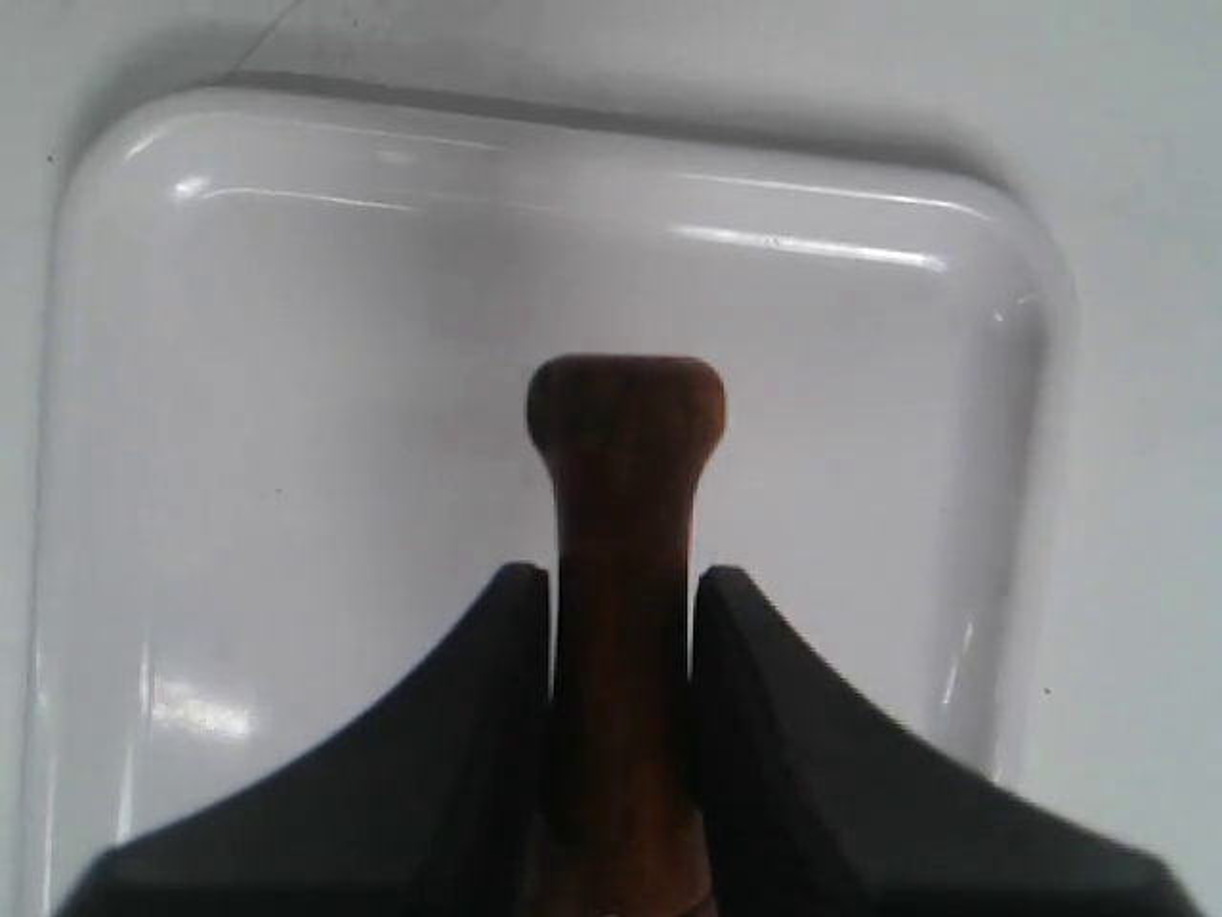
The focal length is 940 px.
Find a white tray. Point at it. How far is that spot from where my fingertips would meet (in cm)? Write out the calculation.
Where the fingertips would meet: at (621, 684), depth ≈ 12.0 cm
White tray: at (155, 213), depth ≈ 18.9 cm
Forward = object depth − fingertip depth = 18.9 − 12.0 = 6.9 cm
Right of the fingertips ≈ -9.2 cm
Down from the fingertips ≈ -7.5 cm
Straight-line distance = √(forward² + right² + down²) = √(6.9² + (-9.2)² + (-7.5)²) = 13.7 cm
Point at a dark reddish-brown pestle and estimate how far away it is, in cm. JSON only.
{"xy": [621, 554], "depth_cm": 10.4}
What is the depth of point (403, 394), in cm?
19.5
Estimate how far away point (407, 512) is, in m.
0.198
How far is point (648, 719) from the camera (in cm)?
8.3
